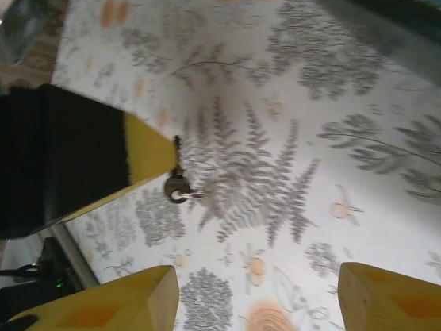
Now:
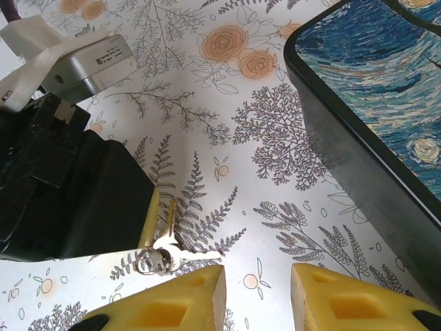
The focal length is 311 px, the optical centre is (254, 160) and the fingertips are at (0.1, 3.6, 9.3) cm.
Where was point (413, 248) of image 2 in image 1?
out of view
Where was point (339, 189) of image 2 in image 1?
[406, 74]
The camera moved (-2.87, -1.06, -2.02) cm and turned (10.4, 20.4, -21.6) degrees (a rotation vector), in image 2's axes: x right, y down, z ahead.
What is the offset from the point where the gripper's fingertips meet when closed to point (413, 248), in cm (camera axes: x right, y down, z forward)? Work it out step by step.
Same point in image 1: out of view, so can't triangulate
Depth ≈ 12.8 cm
Right of the camera = (x - centre x) · depth / focal length = (413 - 254) · 12.8 / 311 = 6.5 cm
Down from the camera = (y - centre y) · depth / focal length = (248 - 160) · 12.8 / 311 = 3.6 cm
From the fingertips = (right, down, depth) - fingertips = (6.5, 3.6, 12.8) - (0.1, 3.6, 9.3) = (6.4, 0.0, 3.5) cm
Between the fingers? no
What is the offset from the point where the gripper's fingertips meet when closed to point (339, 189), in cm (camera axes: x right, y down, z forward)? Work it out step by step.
Same point in image 1: (406, 74)
Lens distortion: small
Corrected for the turn = (406, 74) rotated by (-10.4, -20.4, 21.6) degrees = (293, 172)
Parallax in x = 293 - 339 = -46 px
Pixels from centre = 293 - 254 = 39 px
Depth = (focal length · move right - pixels from centre · move ahead) / parallax = (311 · (-2.87) - 39 · (-2.02)) / (-46) = (-892.57 - (-78.78)) / (-46) = -813.79 / (-46) = 17.7 cm
Right of the camera = (x - centre x) · depth / focal length = (339 - 254) · 17.7 / 311 = 4.8 cm
Down from the camera = (y - centre y) · depth / focal length = (189 - 160) · 17.7 / 311 = 1.7 cm
From the fingertips = (right, down, depth) - fingertips = (4.8, 1.7, 17.7) - (0.1, 3.6, 9.3) = (4.7, -1.9, 8.4) cm
Between the fingers? no
